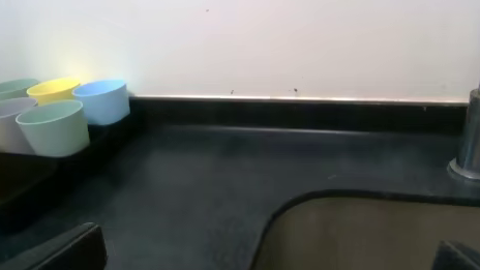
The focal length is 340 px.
If this photo were printed on thin paper and held up to a light, would the mint cup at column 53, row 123 look to the left or right of the faucet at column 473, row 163 when seen from the back? right
Drawing a vertical line through the mint cup, how many of the faucet and the mint cup lie strictly to its left in the picture: none or one? none
